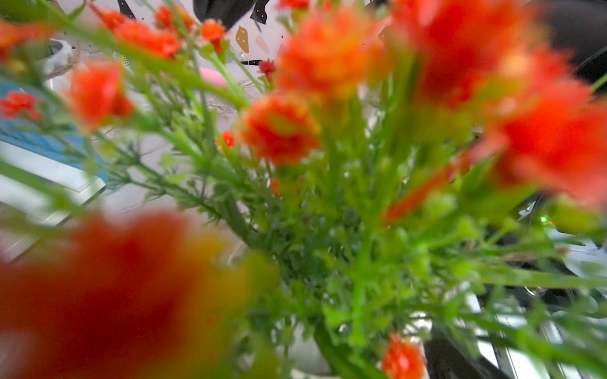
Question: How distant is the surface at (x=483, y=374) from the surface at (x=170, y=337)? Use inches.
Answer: 5.7 in.

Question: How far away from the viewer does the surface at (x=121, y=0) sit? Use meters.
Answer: 0.446 m.

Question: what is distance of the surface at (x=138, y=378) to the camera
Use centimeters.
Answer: 6.5 cm.

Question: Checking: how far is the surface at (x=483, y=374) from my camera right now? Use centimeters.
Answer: 6.3 cm.

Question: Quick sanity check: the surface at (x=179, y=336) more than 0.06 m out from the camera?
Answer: Yes.

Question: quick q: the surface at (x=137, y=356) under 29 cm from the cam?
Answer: Yes.

